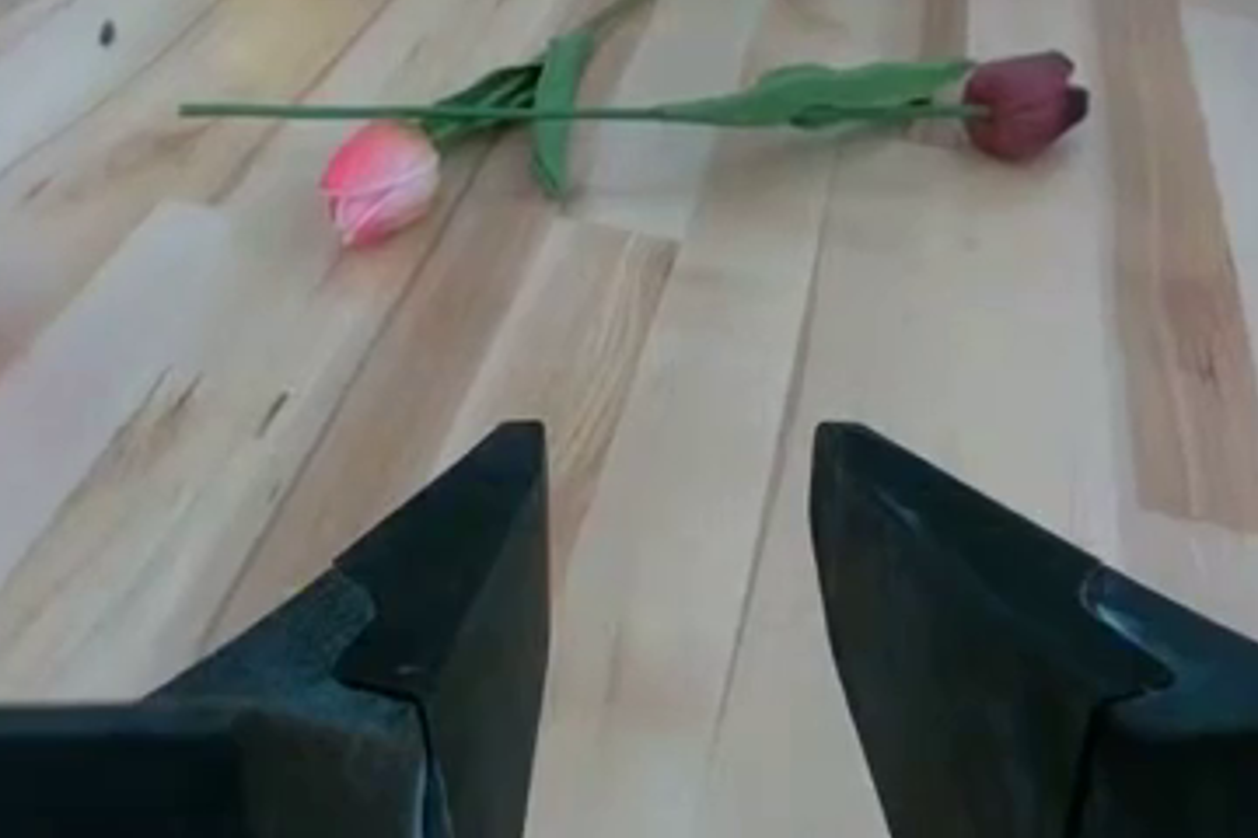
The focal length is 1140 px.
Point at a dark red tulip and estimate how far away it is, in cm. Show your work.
Pixel: (1029, 96)
Edges: (981, 113), (1089, 98)
Apparent size = √((1089 - 981)² + (113 - 98)²) = 109 px
True size ≈ 4.0 cm
Depth = focal length × true size / apparent size = 1140 × 4.0 / 109 = 41.8 cm
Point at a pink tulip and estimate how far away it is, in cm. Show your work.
Pixel: (382, 172)
Edges: (330, 203), (434, 152)
Apparent size = √((434 - 330)² + (203 - 152)²) = 116 px
True size ≈ 3.8 cm
Depth = focal length × true size / apparent size = 1140 × 3.8 / 116 = 37.3 cm
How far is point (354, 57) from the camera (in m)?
0.459
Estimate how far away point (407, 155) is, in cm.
36.3
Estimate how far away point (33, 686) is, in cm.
25.7
